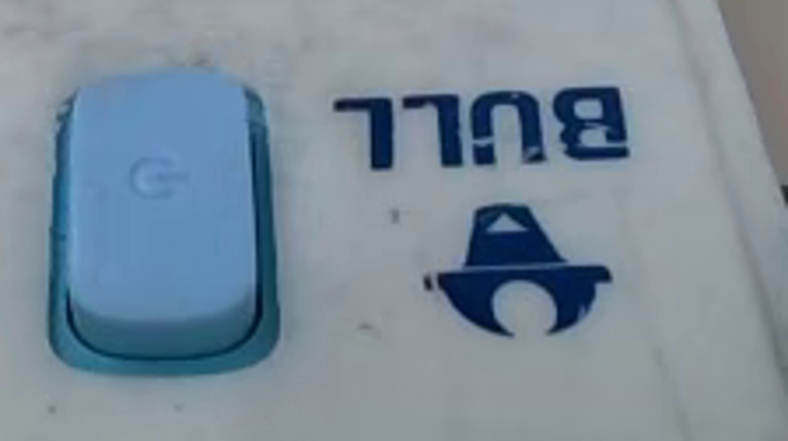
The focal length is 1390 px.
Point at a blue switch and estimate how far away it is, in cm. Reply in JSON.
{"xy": [162, 253], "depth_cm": 7.5}
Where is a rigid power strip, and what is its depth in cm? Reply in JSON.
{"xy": [341, 323], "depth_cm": 7.5}
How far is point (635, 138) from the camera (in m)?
0.082
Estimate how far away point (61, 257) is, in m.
0.076
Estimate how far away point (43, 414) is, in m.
0.072
